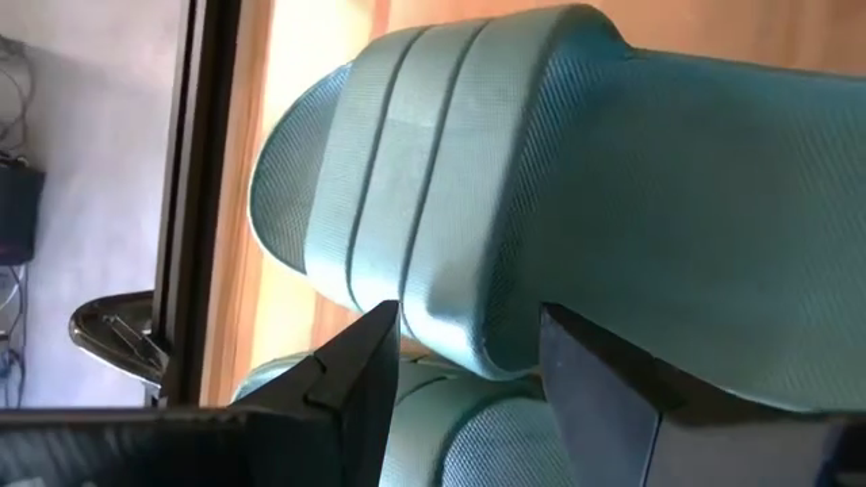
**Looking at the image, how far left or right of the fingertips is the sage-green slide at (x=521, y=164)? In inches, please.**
right by 0.4

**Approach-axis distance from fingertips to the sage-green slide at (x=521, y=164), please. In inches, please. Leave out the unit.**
0.4

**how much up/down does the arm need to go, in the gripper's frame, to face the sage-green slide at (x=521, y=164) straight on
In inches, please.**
up by 1.5

